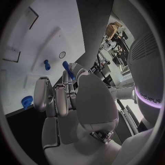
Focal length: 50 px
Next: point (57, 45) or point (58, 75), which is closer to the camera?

point (57, 45)

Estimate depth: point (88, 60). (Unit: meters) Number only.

0.373

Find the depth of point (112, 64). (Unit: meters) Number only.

2.792

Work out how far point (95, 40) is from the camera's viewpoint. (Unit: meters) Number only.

0.195

